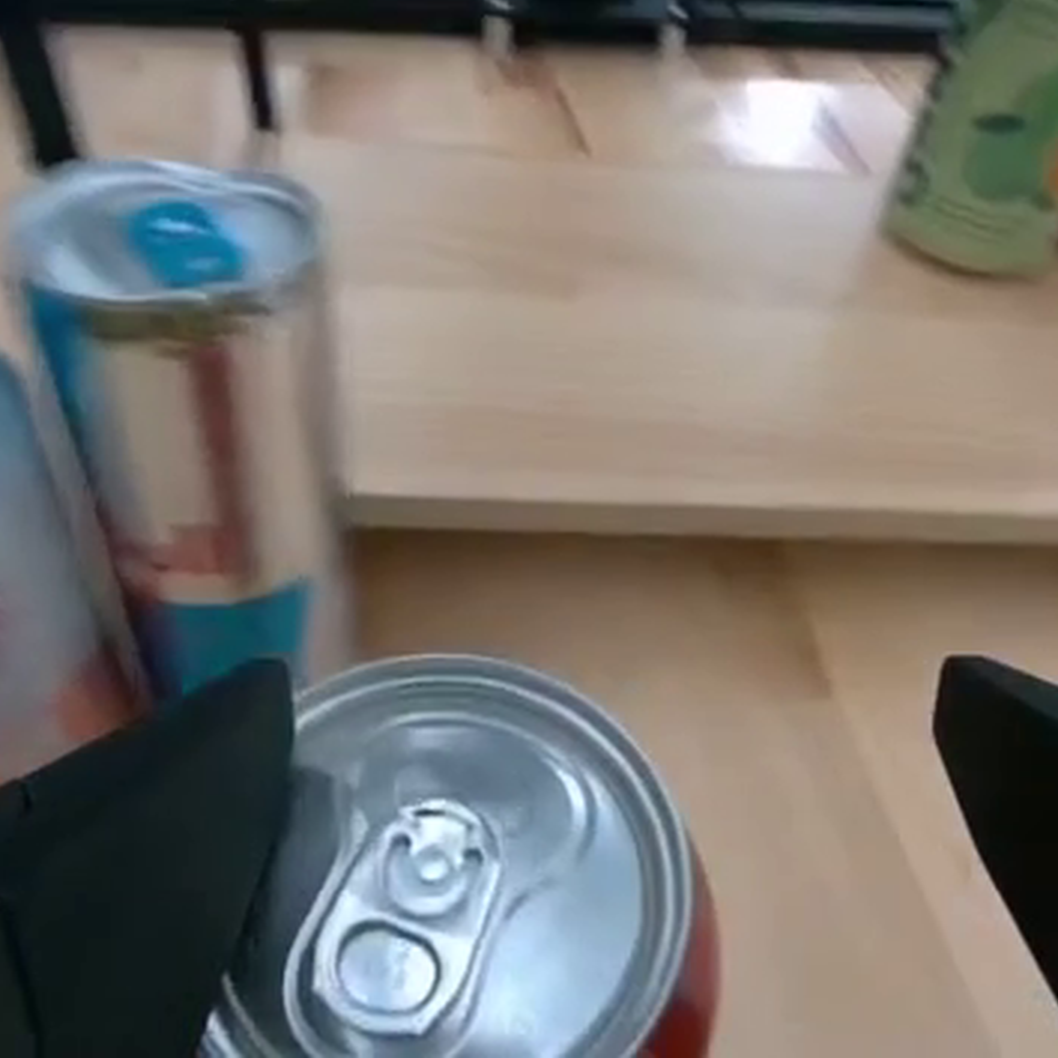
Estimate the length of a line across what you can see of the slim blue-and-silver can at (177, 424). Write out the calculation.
Real size ≈ 4.8 cm
Edges: (69, 437), (336, 406)
Apparent size = √((336 − 69)² + (437 − 406)²) = 269 px
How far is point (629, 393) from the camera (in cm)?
28.5
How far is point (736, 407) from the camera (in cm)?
28.6
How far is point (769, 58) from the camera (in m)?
0.595
